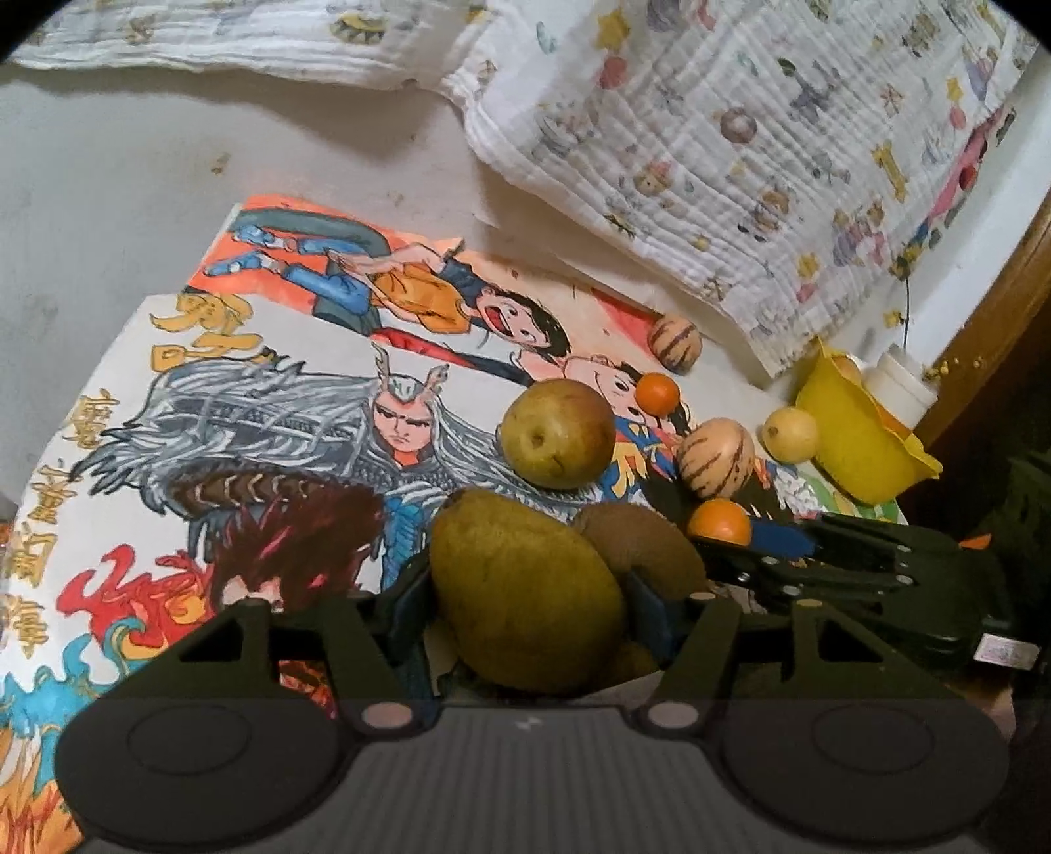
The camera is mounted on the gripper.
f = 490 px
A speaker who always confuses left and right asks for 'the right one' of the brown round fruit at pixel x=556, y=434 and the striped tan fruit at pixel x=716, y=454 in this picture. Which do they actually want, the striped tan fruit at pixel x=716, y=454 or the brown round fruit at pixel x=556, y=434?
the brown round fruit
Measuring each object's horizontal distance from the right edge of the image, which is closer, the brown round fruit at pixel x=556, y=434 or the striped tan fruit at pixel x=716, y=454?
the striped tan fruit
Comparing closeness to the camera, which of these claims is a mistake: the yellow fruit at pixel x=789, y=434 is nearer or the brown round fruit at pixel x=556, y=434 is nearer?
the yellow fruit is nearer
